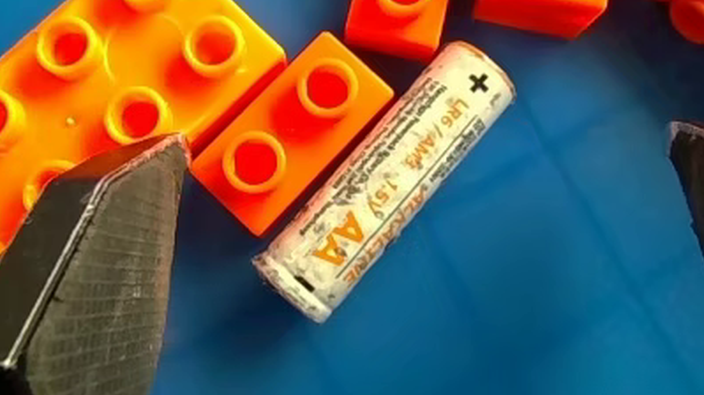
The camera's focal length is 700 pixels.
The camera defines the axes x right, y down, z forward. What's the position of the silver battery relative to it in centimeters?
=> (-0.5, 2.2, 10.6)
